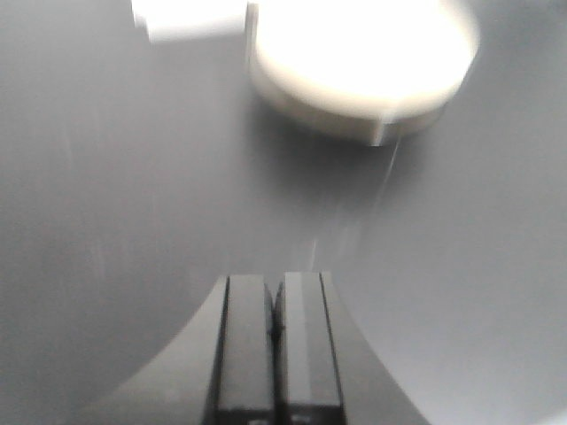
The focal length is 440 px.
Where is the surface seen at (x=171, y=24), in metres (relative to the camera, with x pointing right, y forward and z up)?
(-0.128, 0.566, 0.217)

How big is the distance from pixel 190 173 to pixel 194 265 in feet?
0.344

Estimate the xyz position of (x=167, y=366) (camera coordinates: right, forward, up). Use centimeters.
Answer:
(-1.8, 7.8, -3.0)

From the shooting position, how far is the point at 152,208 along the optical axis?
1.299 ft

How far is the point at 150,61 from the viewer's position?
0.561 metres

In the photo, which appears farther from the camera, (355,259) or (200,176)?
(200,176)

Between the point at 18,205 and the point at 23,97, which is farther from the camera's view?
the point at 23,97

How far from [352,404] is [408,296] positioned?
0.310 m

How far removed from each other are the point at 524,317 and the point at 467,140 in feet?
0.709

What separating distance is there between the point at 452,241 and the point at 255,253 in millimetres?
179

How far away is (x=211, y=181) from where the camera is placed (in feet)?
1.390

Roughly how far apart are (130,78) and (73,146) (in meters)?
0.132

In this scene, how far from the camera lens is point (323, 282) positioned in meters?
0.110

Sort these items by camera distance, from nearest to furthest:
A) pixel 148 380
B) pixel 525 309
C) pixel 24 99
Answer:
pixel 148 380
pixel 525 309
pixel 24 99

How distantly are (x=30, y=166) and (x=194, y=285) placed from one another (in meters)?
0.206

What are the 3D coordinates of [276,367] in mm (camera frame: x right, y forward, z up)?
(1, 85, -33)

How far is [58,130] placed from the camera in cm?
45.4

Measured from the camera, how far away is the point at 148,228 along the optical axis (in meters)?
0.382

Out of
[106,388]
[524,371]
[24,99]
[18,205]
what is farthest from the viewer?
[24,99]

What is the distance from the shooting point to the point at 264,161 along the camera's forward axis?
451 millimetres

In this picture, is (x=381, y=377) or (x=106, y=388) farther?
(x=106, y=388)

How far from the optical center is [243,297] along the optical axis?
0.351 feet

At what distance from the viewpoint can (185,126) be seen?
0.477 metres
